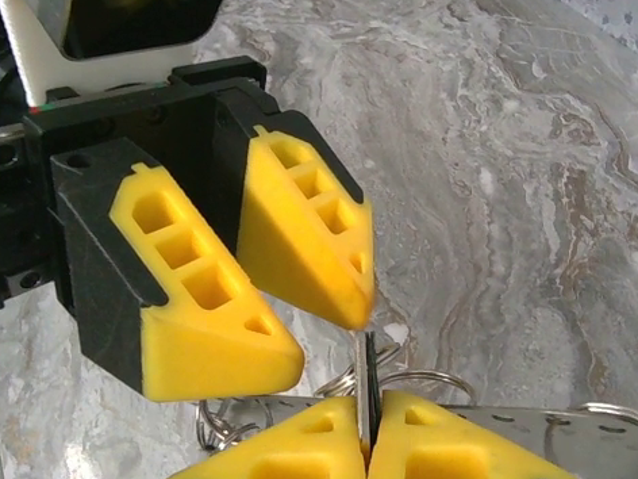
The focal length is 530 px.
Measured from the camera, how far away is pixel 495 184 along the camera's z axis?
19.25 inches

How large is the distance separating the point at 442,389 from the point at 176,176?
28.7 centimetres

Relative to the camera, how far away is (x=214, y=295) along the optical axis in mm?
132

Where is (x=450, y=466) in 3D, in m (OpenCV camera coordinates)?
(0.018, 0.031, 0.072)

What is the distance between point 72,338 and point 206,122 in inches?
13.22

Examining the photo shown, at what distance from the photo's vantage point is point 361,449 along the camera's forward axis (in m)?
0.073

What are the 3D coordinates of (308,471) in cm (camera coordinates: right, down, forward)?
(-0.1, 3.2, 7.3)

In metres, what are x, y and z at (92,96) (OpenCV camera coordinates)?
(-0.064, -0.041, 0.153)

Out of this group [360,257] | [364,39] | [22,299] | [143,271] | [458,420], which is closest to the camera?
[458,420]

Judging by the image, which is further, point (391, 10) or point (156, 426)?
point (391, 10)

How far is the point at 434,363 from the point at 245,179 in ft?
0.923

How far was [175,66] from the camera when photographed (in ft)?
0.573

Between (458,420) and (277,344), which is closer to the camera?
(458,420)

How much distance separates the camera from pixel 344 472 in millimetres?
67

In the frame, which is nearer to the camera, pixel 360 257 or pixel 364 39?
pixel 360 257

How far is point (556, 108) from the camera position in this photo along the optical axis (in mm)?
539

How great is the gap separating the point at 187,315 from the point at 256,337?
16 millimetres

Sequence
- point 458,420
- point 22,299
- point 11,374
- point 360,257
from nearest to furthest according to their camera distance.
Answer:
point 458,420
point 360,257
point 11,374
point 22,299

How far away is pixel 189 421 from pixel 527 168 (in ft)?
1.222

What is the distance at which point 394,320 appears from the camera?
423 millimetres

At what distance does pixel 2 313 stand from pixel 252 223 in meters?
0.381

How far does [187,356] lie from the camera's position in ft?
0.409

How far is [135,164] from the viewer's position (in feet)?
0.458
